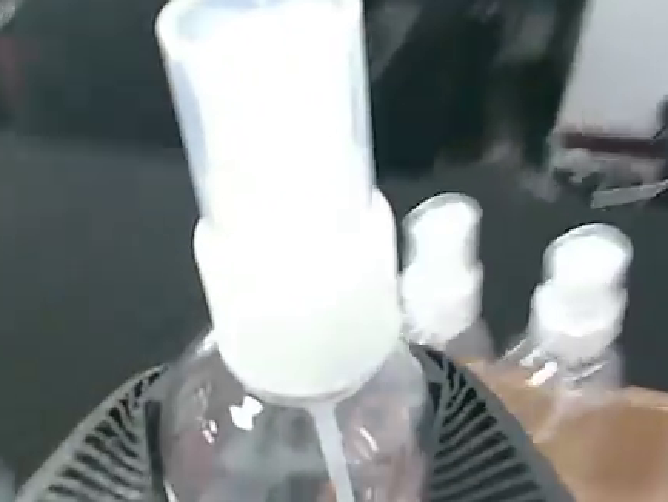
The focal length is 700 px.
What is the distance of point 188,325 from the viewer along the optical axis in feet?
1.15

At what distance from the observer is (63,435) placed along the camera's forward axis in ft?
1.00

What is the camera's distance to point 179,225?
15.96 inches

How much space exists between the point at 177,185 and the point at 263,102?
14.70 inches

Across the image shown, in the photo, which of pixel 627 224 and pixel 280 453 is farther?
pixel 627 224

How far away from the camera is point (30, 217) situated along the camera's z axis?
41.3 cm

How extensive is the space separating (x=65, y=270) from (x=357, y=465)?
1.027 ft

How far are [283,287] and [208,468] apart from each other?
1.48 inches

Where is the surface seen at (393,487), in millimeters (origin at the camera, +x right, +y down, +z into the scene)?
(9, 37, 110)

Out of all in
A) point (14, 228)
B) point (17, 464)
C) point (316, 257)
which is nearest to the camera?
point (316, 257)

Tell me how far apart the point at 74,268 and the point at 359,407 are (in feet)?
1.03

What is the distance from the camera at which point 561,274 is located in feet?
0.74

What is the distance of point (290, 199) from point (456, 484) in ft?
0.15

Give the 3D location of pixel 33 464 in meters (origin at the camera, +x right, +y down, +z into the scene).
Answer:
(-0.127, 0.090, 0.296)

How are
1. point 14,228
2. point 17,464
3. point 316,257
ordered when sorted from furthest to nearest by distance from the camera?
point 14,228, point 17,464, point 316,257

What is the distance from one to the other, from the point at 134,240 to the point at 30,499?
12.52 inches

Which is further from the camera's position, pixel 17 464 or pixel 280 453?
pixel 17 464

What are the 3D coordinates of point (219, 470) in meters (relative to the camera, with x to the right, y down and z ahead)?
(-0.018, 0.034, 0.107)

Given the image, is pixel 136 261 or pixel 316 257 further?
pixel 136 261

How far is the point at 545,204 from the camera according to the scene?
0.41m

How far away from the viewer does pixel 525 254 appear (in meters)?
0.38

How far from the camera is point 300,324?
0.09 m

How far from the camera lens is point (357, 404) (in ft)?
0.34
